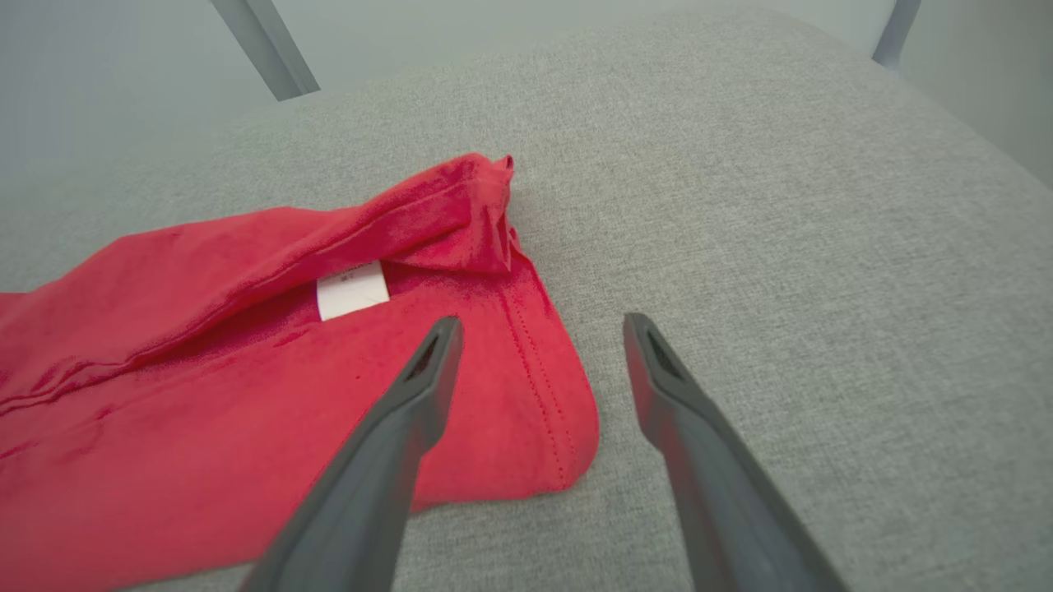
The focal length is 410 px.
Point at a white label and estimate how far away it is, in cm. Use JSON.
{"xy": [351, 289], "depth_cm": 16.5}
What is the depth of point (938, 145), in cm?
19.5
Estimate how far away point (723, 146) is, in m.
0.206
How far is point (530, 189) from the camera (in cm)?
20.2
